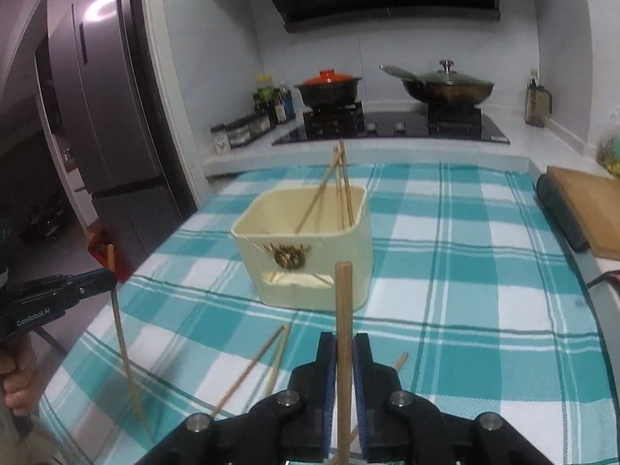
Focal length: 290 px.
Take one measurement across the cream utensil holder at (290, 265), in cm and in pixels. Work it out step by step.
Physical size ≈ 17.8 cm
Opposite edges: (297, 187), (307, 309)
Size in pixels = √((307 - 297)² + (309 - 187)²) = 122 px
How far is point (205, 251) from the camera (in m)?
0.550
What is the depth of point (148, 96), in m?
0.678
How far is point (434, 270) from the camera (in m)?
0.415
